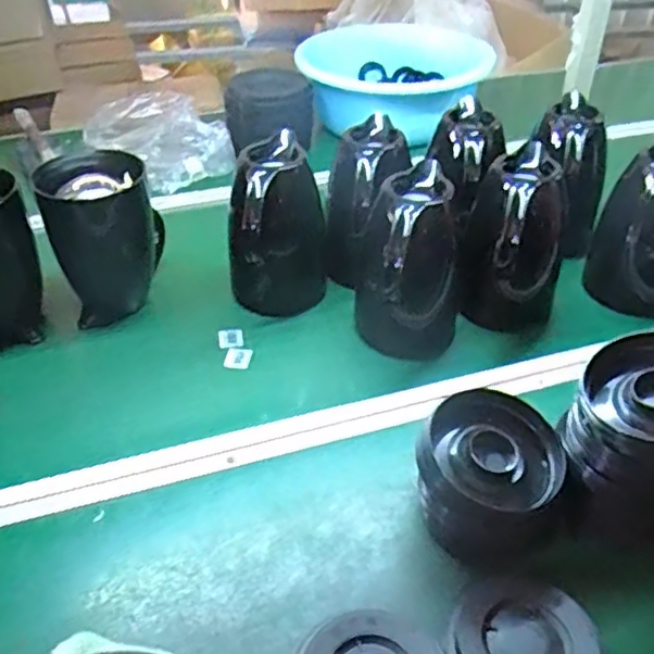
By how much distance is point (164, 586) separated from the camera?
601mm

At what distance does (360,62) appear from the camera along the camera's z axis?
1470 millimetres

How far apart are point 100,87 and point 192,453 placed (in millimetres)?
1309

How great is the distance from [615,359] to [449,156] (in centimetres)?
42.9

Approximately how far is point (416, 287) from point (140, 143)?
71.7 cm

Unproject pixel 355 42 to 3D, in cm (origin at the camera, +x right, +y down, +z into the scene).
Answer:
(6.1, -59.7, 144.5)

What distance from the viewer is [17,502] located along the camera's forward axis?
670 mm

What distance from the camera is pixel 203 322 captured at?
34.83 inches

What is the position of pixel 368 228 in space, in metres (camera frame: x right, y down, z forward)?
(0.051, -0.121, 0.844)

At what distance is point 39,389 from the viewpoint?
0.798m

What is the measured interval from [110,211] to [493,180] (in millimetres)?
474

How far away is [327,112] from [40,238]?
550mm

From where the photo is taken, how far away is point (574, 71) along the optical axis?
4.111 ft

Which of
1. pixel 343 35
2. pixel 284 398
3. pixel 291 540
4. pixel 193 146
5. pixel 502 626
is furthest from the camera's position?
pixel 343 35

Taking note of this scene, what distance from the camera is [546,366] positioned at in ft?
2.687

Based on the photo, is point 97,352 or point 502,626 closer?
point 502,626

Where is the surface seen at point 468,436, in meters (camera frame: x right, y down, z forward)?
(0.128, 0.099, 0.623)

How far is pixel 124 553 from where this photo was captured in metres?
0.628

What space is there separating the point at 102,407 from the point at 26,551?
0.180 metres

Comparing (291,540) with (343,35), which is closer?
(291,540)

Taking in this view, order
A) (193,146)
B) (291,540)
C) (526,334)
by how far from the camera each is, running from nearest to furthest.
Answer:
(291,540)
(526,334)
(193,146)

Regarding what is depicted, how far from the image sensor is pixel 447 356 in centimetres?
84.4

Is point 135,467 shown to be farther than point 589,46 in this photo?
No
